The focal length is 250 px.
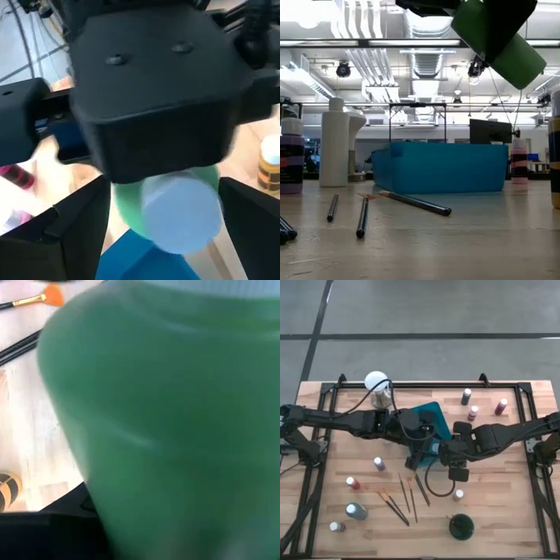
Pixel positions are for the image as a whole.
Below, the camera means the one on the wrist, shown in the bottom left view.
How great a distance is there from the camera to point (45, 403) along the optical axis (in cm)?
27.0

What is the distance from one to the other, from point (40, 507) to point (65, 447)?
0.066 m

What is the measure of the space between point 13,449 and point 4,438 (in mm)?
15

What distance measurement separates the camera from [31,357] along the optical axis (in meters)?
0.266

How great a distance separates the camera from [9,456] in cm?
26.5

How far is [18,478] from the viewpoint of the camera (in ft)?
0.862

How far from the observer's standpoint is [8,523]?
35 millimetres

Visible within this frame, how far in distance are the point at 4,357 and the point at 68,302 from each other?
90 millimetres

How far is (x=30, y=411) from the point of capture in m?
0.267

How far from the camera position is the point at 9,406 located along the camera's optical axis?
0.264 meters

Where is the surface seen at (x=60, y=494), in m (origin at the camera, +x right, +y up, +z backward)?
(-0.084, -0.079, -0.274)

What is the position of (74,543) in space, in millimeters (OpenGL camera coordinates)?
(-11, -21, -44)

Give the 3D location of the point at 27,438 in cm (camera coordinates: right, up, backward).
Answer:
(-11.5, -1.9, -26.7)

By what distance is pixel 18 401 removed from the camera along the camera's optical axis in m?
0.265

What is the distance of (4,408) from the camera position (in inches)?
10.36
